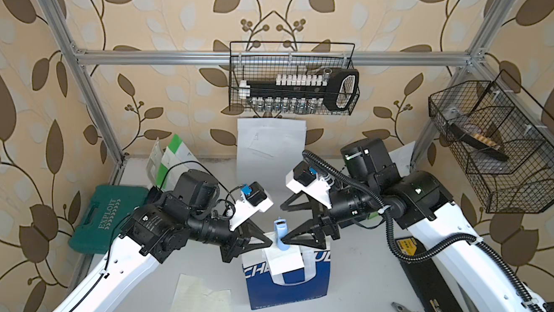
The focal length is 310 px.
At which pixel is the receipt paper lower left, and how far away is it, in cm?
(216, 305), 87.0 cm
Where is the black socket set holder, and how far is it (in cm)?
(335, 90), 85.6 cm
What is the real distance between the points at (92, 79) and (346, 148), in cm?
88.4
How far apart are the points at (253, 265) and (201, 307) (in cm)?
30.1
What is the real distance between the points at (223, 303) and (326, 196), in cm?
48.8
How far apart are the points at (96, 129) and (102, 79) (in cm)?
19.6
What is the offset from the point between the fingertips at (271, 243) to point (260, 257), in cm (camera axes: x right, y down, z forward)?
-2.1, 3.1, 1.6
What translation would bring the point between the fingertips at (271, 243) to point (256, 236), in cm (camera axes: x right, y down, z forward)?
-3.2, -2.2, -4.2
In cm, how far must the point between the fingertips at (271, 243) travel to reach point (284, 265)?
6.4
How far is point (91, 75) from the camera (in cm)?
100.7
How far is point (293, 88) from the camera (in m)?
0.86
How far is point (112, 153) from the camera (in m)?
1.23
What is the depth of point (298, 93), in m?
0.87
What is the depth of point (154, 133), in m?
1.18
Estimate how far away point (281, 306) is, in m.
0.77
